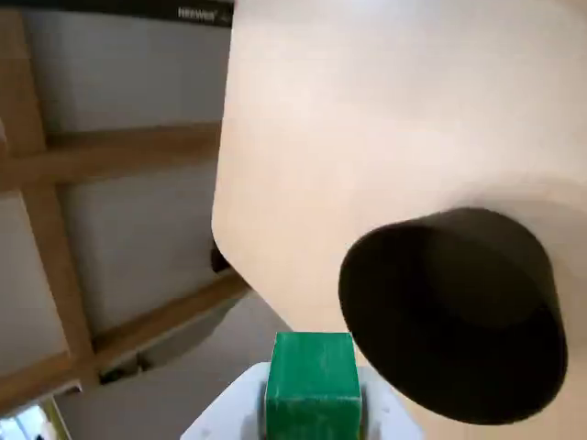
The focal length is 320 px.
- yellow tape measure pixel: can't see any yellow tape measure
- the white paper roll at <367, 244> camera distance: not found
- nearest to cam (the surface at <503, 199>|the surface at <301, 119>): the surface at <503, 199>
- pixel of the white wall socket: not in the image
